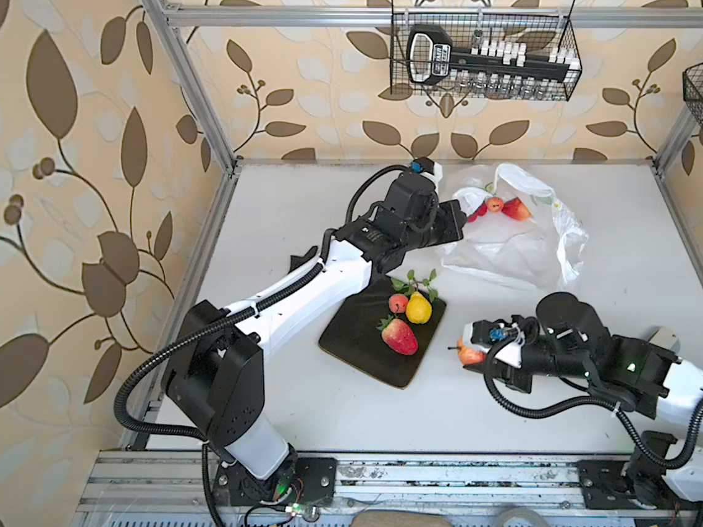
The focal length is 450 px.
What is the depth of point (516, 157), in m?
1.247
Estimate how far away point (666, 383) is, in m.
0.522
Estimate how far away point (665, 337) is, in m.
0.881
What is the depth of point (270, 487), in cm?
65.4
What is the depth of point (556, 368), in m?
0.614
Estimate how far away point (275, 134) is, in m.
1.206
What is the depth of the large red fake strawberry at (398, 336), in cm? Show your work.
Endpoints: (380, 318), (415, 353)
Physical size ≈ 9.4 cm
Size in pixels = √((415 - 380)² + (353 - 318)²) = 49 px
Distance = focal length · physical size / size in pixels = 450 · 9.4 / 49 = 86.3 cm
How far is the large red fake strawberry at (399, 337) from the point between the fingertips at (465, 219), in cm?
26.0
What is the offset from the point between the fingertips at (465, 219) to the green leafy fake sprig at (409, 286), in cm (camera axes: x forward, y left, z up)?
13.9, 10.3, -14.6
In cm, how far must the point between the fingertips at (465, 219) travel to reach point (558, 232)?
16.3
